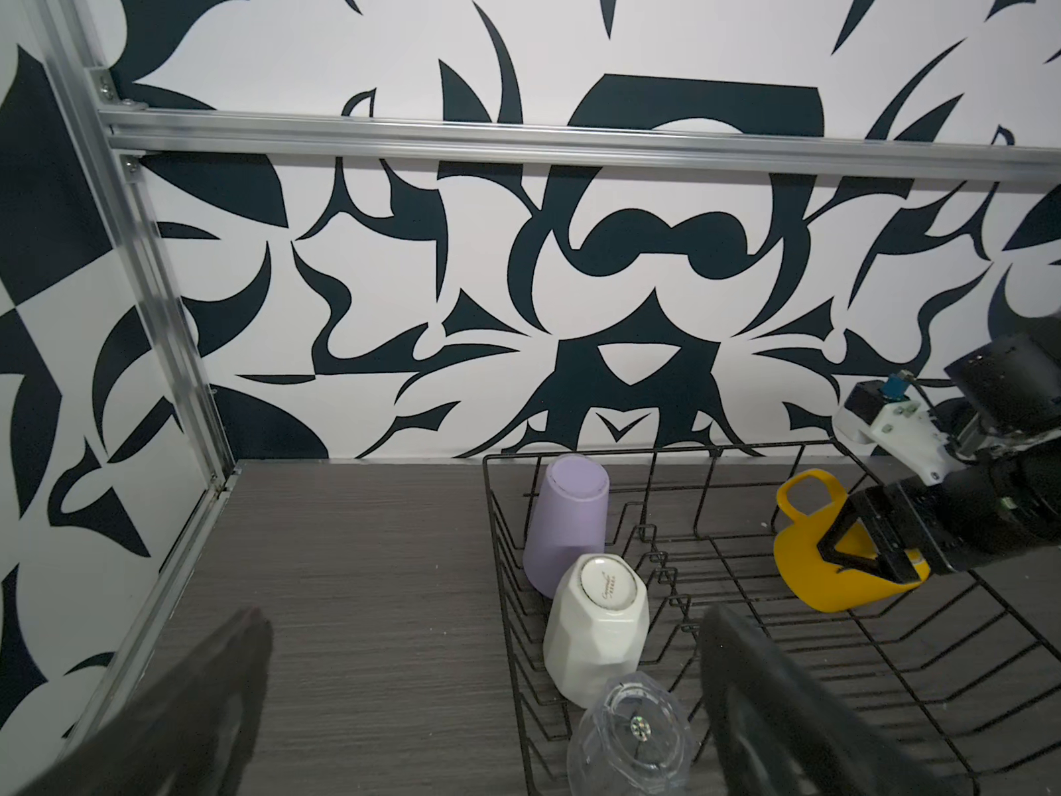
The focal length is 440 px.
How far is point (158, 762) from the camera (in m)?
0.070
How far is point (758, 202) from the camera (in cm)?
52.7
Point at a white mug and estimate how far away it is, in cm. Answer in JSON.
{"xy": [598, 620], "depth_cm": 33.3}
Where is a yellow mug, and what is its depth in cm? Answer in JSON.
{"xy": [832, 587], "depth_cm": 40.7}
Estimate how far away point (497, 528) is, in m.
0.557
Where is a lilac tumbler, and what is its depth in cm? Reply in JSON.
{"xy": [567, 521], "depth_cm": 41.6}
